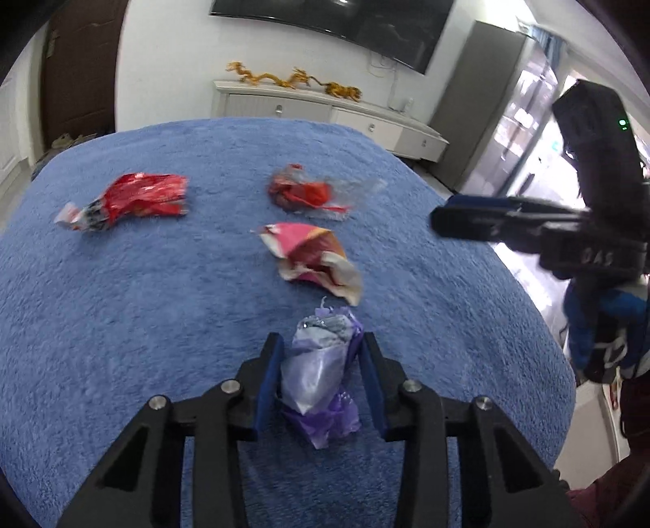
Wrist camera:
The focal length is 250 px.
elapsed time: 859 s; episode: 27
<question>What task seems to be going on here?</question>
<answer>Someone seems to be using handheld grippers to pick up crumpled wrappers from the blue surface.</answer>
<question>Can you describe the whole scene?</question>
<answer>Several crumpled wrappers lie on a surface covered with fluffy blue fabric, with black gripper jaws around one of them and another handheld gripper device at the right. Behind is a white room with a low cabinet holding golden dragon figurines, a dark screen on the wall, a brown door and a tall grey appliance.</answer>
<question>What's the camera depth reading for the crumpled purple wrapper at (320, 373)? A rough figure will do.</question>
<answer>~10 centimetres</answer>
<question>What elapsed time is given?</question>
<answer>The elapsed time given is 859 s.</answer>
<question>How far does the camera sit from the red wrapper at (134, 198)? A rough figure will do.</question>
<answer>~15 centimetres</answer>
<question>Quick one: pixel (402, 340) nearer the lens than the blue rug at (162, 305)? Yes or no?</question>
<answer>no</answer>
